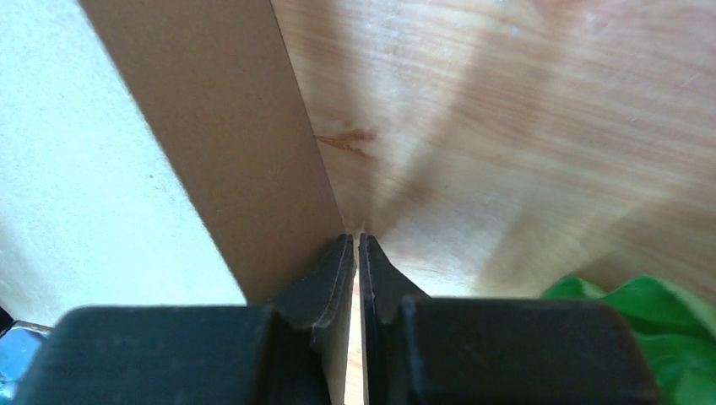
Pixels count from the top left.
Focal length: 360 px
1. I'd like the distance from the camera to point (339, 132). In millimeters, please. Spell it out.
One hundred thirty millimetres
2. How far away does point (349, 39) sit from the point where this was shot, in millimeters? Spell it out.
One hundred ten millimetres
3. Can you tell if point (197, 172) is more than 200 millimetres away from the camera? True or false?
False
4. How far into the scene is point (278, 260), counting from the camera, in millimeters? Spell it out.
One hundred twenty-six millimetres
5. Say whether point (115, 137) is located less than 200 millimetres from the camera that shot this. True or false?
True
